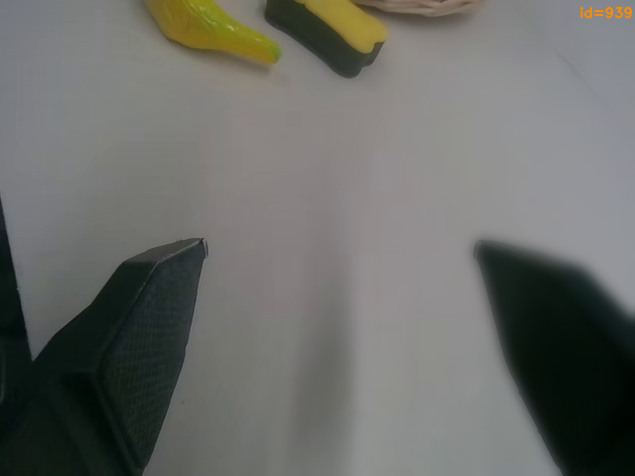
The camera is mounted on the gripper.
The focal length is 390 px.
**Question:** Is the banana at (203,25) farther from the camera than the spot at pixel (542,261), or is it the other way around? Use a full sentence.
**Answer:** Of the banana at (203,25) and the spot at pixel (542,261), the one sitting further away is the banana at (203,25).

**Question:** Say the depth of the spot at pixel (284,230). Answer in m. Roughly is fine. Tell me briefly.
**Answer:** The spot at pixel (284,230) sits 0.18 m from the camera.

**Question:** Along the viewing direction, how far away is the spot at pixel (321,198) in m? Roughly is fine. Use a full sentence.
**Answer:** The spot at pixel (321,198) appears at a camera distance of 0.20 m.

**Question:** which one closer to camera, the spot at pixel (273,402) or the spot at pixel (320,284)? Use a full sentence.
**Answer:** Between the spot at pixel (273,402) and the spot at pixel (320,284), the one closer to the camera is the spot at pixel (273,402).

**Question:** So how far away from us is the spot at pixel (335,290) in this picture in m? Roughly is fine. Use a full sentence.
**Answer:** Measured from the camera, the spot at pixel (335,290) is 0.17 m away.

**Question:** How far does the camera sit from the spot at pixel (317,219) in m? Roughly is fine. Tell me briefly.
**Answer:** The spot at pixel (317,219) sits 0.19 m from the camera.

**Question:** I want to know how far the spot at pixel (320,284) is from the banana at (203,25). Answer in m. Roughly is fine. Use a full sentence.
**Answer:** The estimated distance from the banana at (203,25) to the spot at pixel (320,284) is 0.14 m.

